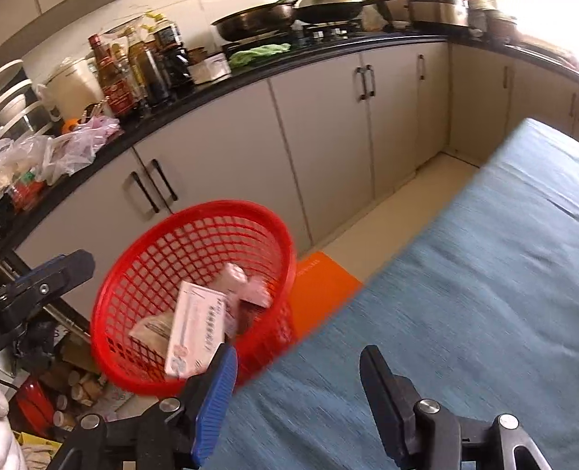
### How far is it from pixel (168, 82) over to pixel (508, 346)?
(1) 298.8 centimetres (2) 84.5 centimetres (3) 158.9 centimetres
2

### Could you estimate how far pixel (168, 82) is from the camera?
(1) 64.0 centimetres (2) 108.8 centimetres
1

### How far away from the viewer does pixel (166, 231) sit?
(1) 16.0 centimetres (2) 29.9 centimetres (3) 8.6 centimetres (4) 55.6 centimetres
2

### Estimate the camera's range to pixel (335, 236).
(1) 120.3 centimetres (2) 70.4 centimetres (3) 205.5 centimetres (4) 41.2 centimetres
1

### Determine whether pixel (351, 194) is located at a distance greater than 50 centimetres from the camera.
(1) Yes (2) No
1

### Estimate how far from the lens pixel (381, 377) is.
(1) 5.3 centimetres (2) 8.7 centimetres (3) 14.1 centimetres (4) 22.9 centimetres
2

